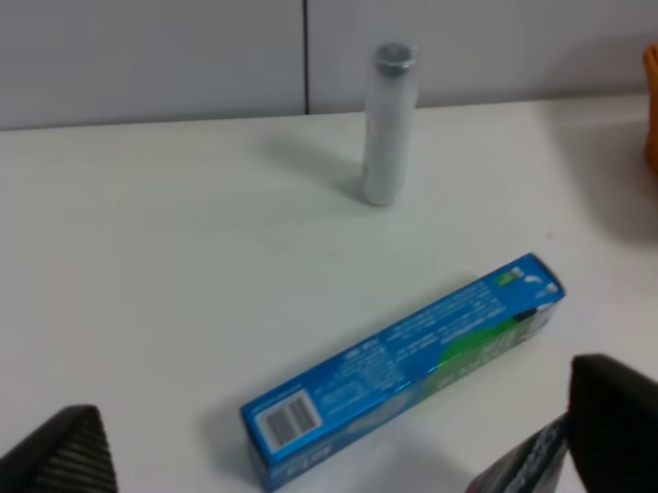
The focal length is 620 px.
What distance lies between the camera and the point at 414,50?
463 mm

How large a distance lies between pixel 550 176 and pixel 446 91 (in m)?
0.141

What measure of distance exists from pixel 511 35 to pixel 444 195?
18.2cm

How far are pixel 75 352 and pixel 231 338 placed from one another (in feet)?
0.372

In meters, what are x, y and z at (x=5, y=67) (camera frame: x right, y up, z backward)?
(-0.292, 0.162, -0.558)

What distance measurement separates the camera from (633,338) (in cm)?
49.1

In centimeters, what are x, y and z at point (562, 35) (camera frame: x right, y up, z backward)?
(22.7, 21.3, -62.5)

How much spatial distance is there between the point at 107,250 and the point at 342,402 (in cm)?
25.3

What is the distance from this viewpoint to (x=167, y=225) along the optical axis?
0.539 meters

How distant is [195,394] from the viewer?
0.447m

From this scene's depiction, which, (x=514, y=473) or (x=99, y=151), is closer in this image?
(x=514, y=473)

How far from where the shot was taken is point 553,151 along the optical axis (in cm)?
61.5

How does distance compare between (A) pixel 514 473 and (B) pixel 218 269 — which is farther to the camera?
(B) pixel 218 269

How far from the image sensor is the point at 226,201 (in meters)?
0.558

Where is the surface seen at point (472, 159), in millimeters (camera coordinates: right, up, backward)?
(133, 87, -603)

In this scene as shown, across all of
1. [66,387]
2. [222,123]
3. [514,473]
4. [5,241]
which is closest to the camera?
[514,473]

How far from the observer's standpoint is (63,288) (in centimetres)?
49.7

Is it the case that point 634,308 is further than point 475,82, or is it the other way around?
point 475,82

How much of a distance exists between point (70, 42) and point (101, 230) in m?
0.169

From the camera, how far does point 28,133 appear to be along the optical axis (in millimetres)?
599

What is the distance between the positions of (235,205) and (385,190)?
0.133m

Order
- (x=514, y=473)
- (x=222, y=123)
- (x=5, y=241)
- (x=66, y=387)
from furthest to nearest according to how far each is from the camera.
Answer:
(x=222, y=123), (x=5, y=241), (x=66, y=387), (x=514, y=473)

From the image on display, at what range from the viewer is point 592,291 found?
51.6cm
